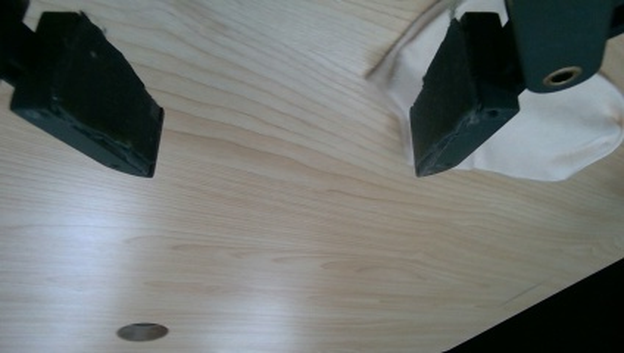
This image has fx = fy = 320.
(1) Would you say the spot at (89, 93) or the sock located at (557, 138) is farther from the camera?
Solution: The sock located at (557, 138).
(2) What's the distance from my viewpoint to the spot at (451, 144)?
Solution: 77 mm.
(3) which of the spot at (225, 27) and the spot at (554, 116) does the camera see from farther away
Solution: The spot at (554, 116).
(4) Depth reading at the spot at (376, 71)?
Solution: 171 mm.
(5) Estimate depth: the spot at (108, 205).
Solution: 204 mm.
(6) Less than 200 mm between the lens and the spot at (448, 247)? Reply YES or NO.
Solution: NO.
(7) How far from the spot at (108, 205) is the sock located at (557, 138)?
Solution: 309 mm.
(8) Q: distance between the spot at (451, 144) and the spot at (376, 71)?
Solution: 106 mm.
